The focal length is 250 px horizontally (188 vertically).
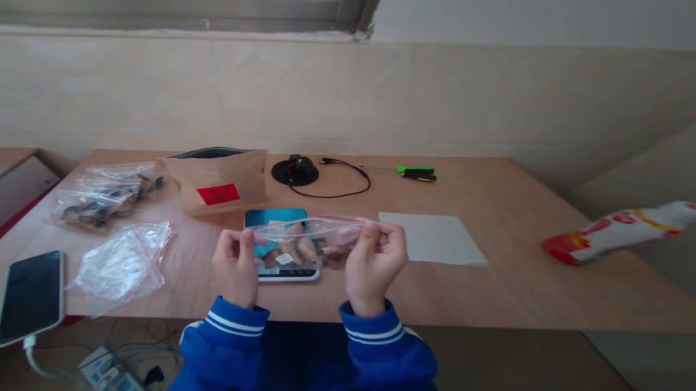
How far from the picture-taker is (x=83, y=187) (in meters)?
0.408

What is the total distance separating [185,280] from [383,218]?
429 mm

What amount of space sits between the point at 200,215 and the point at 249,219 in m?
0.111

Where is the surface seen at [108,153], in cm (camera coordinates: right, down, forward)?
(-64.8, -14.5, 51.9)

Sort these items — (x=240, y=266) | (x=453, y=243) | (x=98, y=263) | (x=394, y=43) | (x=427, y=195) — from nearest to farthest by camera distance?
(x=240, y=266)
(x=98, y=263)
(x=394, y=43)
(x=453, y=243)
(x=427, y=195)

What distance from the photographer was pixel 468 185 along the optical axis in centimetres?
75.2

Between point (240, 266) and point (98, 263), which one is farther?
point (98, 263)

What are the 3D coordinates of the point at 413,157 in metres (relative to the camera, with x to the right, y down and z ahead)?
(0.178, -0.151, 0.804)

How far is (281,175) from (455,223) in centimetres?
40.6

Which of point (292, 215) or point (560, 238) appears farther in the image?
point (560, 238)

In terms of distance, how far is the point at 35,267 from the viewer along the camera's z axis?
30.3cm

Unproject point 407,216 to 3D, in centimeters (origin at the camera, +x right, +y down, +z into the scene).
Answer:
(12.0, 5.8, 62.9)

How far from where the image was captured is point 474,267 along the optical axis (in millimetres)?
570

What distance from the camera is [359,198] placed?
63.4cm

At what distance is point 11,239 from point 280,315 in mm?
530

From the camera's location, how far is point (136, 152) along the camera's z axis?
54.3cm

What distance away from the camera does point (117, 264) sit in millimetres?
352

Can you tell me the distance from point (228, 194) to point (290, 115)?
326mm

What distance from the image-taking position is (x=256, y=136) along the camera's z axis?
61.2 centimetres

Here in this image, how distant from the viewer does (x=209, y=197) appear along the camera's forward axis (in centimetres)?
40.7

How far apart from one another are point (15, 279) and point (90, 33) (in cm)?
59.5

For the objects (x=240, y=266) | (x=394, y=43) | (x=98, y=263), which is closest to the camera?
(x=240, y=266)

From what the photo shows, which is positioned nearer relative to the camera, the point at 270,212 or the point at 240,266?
the point at 240,266
